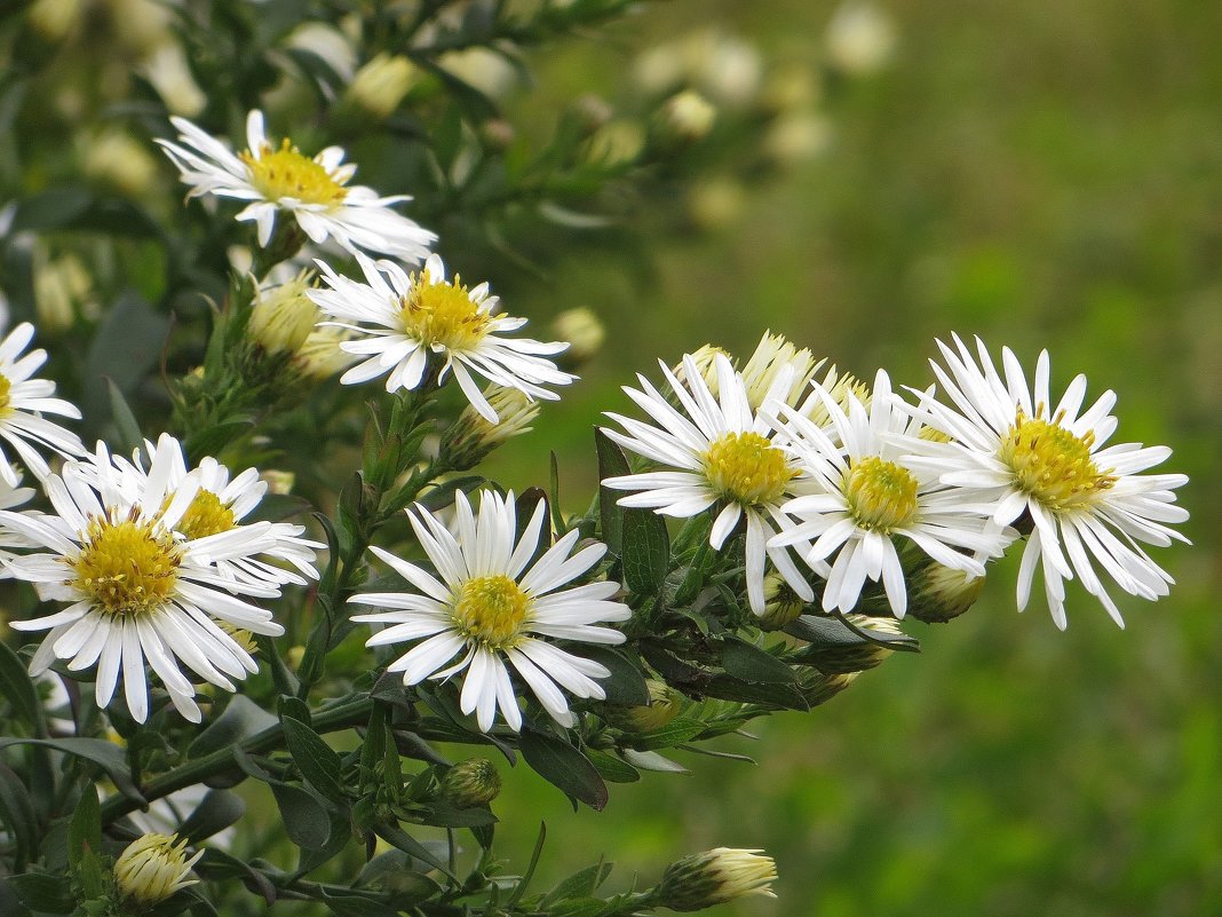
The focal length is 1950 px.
Checking the flower bud near <855, 650> against the out-of-focus flower near <298, 191>, the one with less depth is the flower bud.
The distance separating the yellow disc floret near <1053, 464> and the daisy-like flower near <1054, 475> is roughly 0.1 cm.
The z-distance from the camera to the yellow disc floret near <1053, 464> is 14.3 cm.
The daisy-like flower near <1054, 475> lies at roughly 14.3 cm from the camera.
Looking through the camera, the surface at <364, 107> is about 21.1 cm away.
Between the surface at <147, 338> and the surface at <1068, 473>, the nearer to the camera turns out to be the surface at <1068, 473>.
From the viewpoint of this photo, the surface at <417, 163> is 22.2 cm away.
The 3D distance between the surface at <147, 338> and the surface at <1068, 473> comes to 9.7 cm.
